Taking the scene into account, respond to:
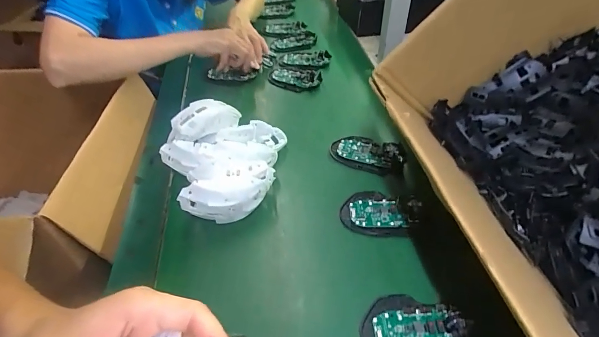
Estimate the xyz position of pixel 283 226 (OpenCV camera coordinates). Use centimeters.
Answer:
(-2.0, 7.6, 45.7)

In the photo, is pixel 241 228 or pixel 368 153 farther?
pixel 368 153

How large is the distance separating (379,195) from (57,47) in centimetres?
52.6

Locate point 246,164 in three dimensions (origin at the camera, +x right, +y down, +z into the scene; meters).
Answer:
(-0.069, -0.006, 0.456)

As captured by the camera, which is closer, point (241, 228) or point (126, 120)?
point (241, 228)

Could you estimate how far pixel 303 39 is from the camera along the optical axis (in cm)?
85.9

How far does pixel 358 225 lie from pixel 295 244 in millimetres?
84

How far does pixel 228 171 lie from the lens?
1.468 feet

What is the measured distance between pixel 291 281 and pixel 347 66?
510mm

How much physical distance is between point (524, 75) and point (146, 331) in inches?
19.20

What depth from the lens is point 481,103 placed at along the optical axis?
1.517 ft

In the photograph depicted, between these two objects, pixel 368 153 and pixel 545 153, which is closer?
pixel 545 153

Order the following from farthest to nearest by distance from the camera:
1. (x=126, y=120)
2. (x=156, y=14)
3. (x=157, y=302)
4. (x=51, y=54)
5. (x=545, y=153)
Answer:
(x=156, y=14)
(x=126, y=120)
(x=51, y=54)
(x=545, y=153)
(x=157, y=302)

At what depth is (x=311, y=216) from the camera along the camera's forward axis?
46.3cm

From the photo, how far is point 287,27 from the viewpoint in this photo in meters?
0.90

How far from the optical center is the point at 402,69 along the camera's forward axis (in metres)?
0.46

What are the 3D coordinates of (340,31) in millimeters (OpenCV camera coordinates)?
(111, -366, 930)

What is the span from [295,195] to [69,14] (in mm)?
461

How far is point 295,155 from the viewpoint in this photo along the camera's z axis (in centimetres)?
57.0

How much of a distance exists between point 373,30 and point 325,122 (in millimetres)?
387

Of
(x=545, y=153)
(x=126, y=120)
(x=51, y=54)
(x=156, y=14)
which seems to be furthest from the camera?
(x=156, y=14)

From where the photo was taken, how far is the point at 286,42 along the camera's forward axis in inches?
33.16

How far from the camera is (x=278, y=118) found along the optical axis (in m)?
0.67
